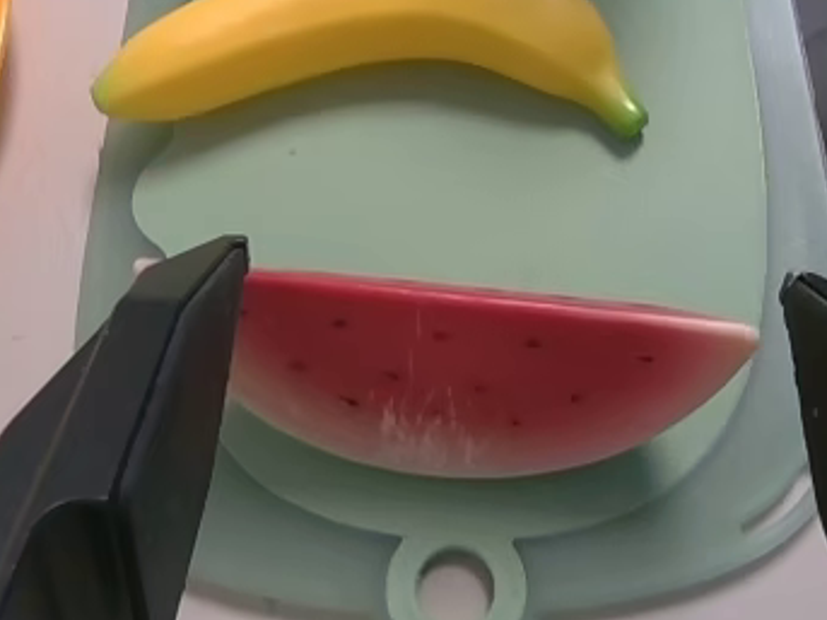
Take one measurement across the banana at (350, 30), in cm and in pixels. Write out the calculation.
True span ≈ 12.8 cm
Opposite edges: (150, 24), (610, 40)
Apparent span = √((610 - 150)² + (40 - 24)²) = 460 px
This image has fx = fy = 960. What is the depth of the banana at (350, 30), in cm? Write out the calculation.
Distance from the camera = focal length · true span / apparent span = 960 · 12.8 / 460 = 26.7 cm
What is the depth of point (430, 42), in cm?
27.2
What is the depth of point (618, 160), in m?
0.27
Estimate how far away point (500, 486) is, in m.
0.23
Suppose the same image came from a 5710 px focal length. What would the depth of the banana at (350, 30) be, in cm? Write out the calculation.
Distance from the camera = focal length · true span / apparent span = 5710 · 12.8 / 460 = 158.9 cm
